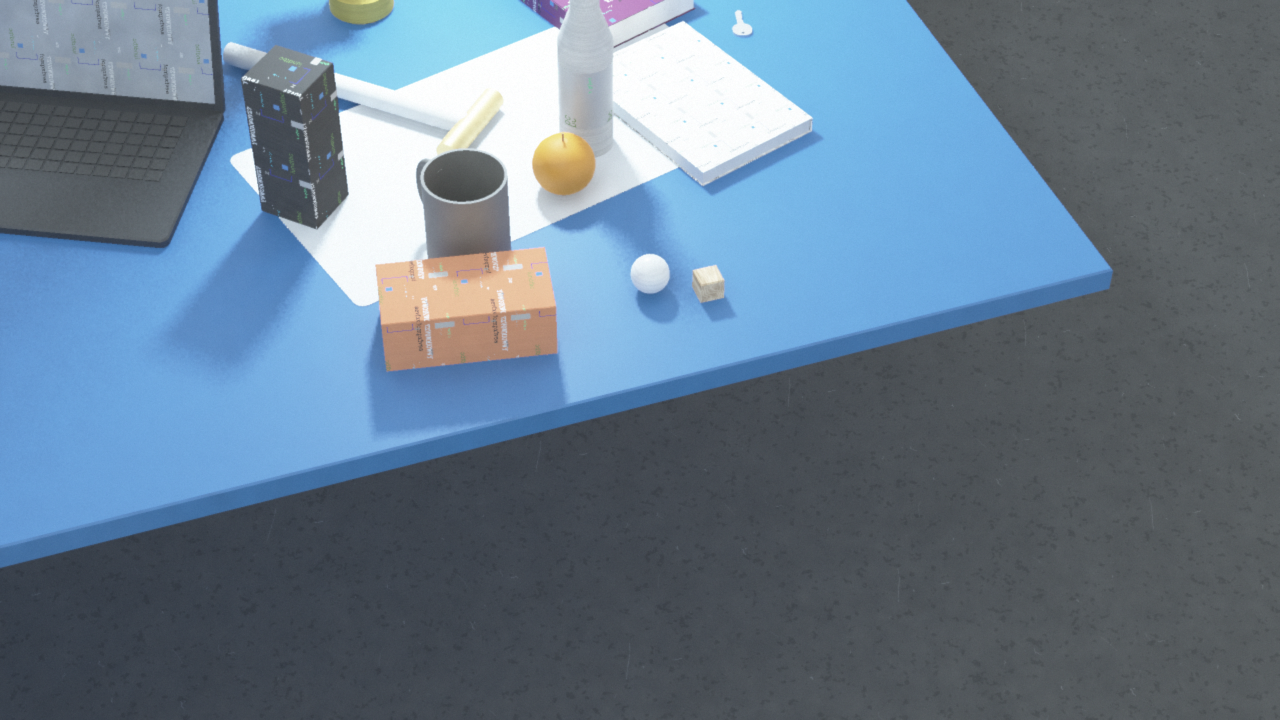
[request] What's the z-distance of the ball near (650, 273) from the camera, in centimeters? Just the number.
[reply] 214
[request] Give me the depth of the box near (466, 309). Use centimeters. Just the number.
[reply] 205
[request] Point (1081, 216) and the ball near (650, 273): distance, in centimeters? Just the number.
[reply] 141
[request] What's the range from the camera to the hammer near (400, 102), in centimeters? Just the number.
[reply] 235
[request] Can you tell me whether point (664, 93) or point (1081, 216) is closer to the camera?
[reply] point (664, 93)
